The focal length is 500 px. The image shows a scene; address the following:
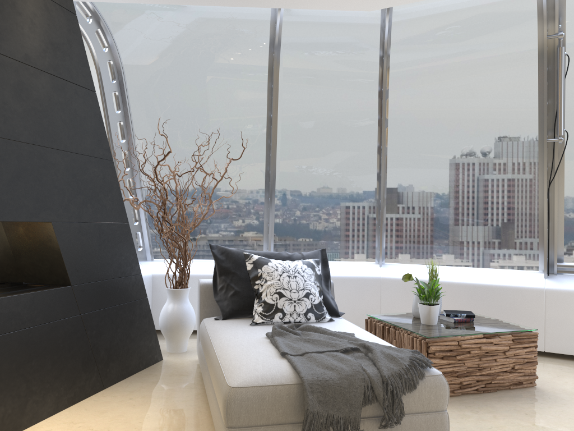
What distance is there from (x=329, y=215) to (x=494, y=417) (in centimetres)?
294

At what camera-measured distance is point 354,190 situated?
554cm

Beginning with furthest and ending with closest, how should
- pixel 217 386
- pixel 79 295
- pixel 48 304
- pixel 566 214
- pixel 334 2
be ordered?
pixel 566 214 > pixel 334 2 > pixel 79 295 > pixel 48 304 > pixel 217 386

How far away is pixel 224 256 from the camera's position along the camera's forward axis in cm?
398

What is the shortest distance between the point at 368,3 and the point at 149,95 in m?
2.45

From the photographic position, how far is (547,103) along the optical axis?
4542mm

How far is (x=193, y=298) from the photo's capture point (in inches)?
203

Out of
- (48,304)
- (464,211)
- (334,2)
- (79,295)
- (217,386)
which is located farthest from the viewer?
(464,211)

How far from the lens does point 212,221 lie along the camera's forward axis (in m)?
5.56

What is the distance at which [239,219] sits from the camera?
557 centimetres

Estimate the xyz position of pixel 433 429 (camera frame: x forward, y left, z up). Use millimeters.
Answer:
(2514, -741, -1079)

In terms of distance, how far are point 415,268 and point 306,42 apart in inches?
103

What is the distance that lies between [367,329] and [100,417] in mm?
2166

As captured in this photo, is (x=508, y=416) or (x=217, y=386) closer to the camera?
(x=217, y=386)

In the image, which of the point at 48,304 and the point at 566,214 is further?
the point at 566,214

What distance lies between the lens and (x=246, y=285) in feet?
12.5

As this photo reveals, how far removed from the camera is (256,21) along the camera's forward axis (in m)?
4.79

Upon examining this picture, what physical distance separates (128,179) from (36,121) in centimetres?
249

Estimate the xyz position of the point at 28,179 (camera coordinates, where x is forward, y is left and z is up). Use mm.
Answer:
(2777, 1445, 202)

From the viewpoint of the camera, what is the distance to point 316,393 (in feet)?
7.58

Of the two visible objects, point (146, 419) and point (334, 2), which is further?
point (334, 2)

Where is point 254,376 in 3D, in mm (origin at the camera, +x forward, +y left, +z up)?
(2404, 159, -777)

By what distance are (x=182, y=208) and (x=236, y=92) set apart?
1461mm
